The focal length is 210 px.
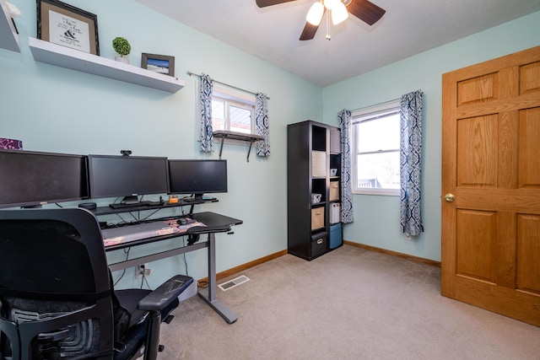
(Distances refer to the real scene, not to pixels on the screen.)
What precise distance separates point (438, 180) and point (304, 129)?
6.12 ft

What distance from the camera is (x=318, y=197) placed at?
3289mm

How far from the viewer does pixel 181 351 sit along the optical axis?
58.9 inches

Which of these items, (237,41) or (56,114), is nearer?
(56,114)

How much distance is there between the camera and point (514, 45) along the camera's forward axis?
226 cm

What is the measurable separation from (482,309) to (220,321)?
229 cm

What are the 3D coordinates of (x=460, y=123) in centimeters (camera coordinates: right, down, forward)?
(178, -53, 201)

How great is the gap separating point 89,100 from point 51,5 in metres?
0.65

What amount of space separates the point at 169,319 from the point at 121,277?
110cm

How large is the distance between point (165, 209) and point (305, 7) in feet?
7.72

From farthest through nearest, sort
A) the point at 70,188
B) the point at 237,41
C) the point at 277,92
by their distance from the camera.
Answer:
the point at 277,92 > the point at 237,41 > the point at 70,188

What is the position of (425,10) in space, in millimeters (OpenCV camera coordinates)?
(1506, -1641, 2078)

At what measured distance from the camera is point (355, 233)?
11.8 feet

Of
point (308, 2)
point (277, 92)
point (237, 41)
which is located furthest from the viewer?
point (277, 92)

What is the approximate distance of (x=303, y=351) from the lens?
1.49m

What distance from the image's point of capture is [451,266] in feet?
6.78

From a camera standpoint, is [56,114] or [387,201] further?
[387,201]

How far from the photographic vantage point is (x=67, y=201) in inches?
56.2

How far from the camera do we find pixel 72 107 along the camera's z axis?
1679mm

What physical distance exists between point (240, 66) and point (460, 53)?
2.66m

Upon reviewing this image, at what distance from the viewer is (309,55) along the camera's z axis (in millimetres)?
2852

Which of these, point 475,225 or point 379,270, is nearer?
point 475,225

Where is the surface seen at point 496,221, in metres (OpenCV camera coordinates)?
(1.95, 0.36, 1.85)
